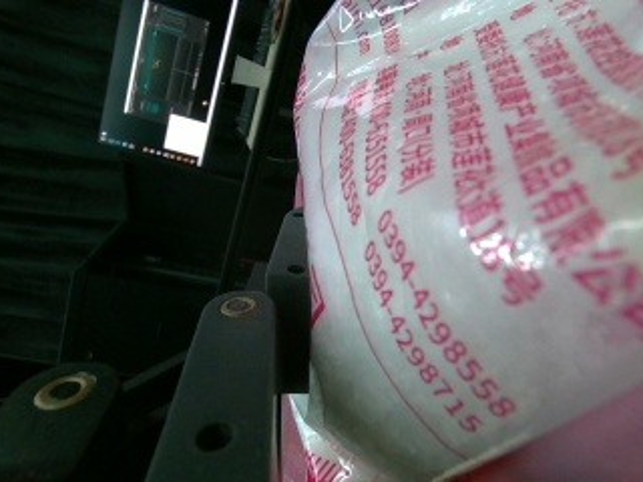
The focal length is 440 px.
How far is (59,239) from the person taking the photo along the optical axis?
6.643 feet

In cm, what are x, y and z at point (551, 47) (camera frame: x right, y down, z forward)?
(4.0, -3.4, 7.2)

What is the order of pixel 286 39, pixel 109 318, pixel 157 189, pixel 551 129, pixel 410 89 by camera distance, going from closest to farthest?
pixel 551 129
pixel 410 89
pixel 286 39
pixel 109 318
pixel 157 189

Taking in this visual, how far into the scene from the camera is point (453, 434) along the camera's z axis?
66 mm

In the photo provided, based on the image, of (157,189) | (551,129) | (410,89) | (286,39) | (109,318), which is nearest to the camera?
(551,129)

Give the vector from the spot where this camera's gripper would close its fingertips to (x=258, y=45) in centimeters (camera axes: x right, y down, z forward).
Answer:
(-21.9, -63.5, 131.3)

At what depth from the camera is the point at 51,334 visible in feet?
6.974

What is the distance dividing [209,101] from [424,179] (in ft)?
5.416

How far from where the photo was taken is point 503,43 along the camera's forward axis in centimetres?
8.0

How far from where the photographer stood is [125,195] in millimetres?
1872

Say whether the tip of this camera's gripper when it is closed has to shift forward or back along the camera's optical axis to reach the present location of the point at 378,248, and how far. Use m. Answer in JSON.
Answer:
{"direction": "back", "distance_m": 0.038}

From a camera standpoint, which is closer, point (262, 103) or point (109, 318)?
point (262, 103)

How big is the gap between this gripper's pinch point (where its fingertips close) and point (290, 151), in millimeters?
1840

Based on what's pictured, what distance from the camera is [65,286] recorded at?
2077 millimetres

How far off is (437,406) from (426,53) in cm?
7.0

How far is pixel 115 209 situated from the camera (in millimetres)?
2005

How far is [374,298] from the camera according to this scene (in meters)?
0.072

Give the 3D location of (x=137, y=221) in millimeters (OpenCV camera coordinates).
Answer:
(-787, -82, 1939)

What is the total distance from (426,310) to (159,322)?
5.163 ft

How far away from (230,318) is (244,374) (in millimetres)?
16

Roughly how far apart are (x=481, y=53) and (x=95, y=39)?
2.120 m

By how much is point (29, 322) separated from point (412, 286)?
247.5 cm

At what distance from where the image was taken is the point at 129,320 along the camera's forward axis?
1499mm

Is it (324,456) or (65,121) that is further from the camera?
(65,121)

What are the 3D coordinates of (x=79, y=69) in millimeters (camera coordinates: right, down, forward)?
(-982, -701, 1845)

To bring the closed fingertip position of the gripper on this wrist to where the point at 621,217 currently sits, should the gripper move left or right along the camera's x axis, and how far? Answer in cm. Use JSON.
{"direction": "right", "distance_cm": 1.8}

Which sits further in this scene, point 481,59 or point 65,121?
point 65,121
